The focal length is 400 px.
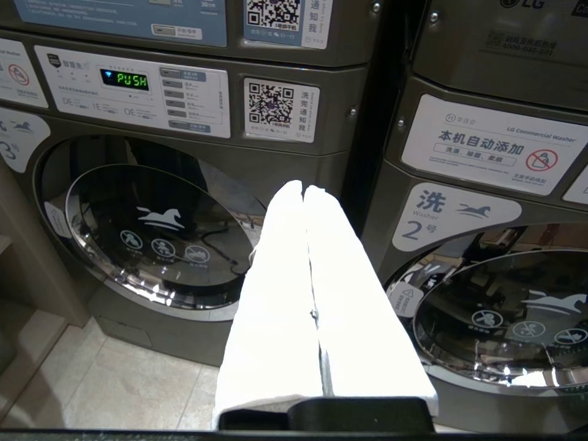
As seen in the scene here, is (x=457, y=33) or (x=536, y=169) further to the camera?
(x=536, y=169)

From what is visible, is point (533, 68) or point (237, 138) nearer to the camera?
point (533, 68)

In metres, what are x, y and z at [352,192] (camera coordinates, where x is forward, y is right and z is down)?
(0.694, 0.097, -0.047)

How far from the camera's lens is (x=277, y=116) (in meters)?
0.550

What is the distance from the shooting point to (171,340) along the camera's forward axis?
3.735 ft

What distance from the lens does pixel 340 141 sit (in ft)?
1.919

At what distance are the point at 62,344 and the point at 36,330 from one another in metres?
0.091

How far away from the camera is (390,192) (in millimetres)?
617

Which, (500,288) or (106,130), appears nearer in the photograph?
(106,130)

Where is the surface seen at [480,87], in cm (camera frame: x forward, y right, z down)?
(46.7, 20.8, -14.9)

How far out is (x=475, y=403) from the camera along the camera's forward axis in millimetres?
1021

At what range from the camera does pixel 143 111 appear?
0.568 m

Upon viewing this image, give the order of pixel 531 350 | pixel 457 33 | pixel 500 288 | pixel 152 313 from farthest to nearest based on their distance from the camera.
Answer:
pixel 152 313 → pixel 531 350 → pixel 500 288 → pixel 457 33

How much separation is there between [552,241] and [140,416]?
1.096 metres

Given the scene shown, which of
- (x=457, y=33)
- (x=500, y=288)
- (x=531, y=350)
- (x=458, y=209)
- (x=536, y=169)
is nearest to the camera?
(x=457, y=33)

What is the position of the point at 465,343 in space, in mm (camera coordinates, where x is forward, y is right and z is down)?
(847, 349, 254)

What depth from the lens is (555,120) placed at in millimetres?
473

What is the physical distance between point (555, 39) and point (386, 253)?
38.6 centimetres

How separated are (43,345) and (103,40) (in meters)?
1.074

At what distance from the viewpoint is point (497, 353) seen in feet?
2.784

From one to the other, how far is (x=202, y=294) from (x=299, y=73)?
23.89 inches

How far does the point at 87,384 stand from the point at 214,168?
0.919m

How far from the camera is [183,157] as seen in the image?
635mm
